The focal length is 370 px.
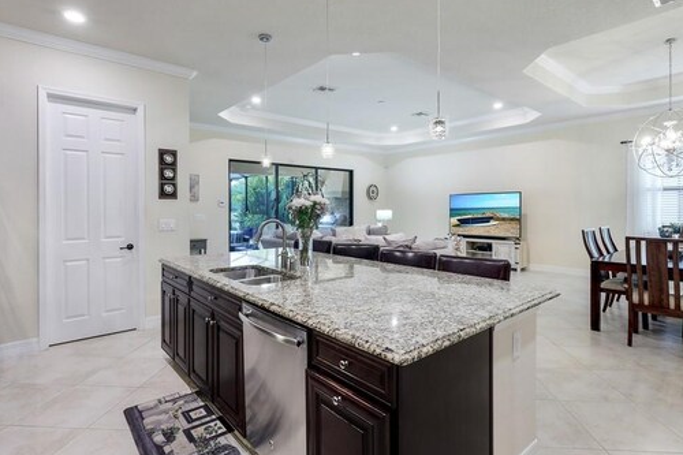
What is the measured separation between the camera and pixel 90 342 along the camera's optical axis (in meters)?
3.66

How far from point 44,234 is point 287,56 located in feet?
9.21

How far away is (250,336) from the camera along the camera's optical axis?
1904mm

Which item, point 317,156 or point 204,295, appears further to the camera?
point 317,156

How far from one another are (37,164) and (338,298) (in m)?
3.26

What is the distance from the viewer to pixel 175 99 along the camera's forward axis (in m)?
4.13

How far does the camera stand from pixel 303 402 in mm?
1583

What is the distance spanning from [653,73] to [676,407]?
192 inches

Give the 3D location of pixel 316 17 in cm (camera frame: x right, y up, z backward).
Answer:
(-20, 170, -295)

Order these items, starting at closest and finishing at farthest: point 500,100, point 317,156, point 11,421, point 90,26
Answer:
1. point 11,421
2. point 90,26
3. point 500,100
4. point 317,156

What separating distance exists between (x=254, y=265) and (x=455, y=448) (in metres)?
1.87

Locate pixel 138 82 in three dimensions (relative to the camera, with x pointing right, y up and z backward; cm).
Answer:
(-211, 151, -387)

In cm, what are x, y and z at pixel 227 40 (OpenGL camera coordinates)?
(-106, 174, -342)

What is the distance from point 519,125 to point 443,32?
4656 mm

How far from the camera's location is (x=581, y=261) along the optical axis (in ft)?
22.2

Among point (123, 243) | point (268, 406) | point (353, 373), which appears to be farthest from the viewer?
point (123, 243)

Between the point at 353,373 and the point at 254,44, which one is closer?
the point at 353,373

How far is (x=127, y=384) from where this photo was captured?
2835 millimetres

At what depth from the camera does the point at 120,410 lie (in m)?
2.49

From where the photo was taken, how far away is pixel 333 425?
1.40 meters

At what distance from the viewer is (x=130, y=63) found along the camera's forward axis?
3.79 meters

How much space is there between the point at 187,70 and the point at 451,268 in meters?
3.57

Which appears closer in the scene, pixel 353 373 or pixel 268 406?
pixel 353 373
